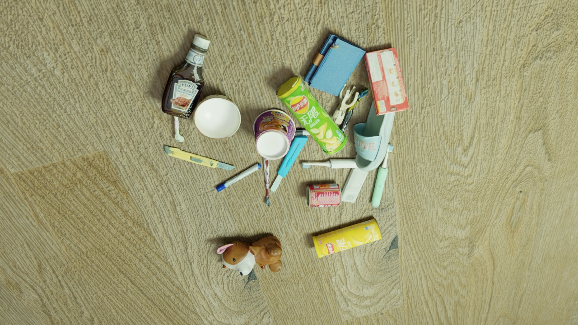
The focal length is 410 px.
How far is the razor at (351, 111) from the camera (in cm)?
108.8
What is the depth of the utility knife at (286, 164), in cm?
116.2
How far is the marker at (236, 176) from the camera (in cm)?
116.5
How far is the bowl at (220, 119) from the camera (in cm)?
101.8
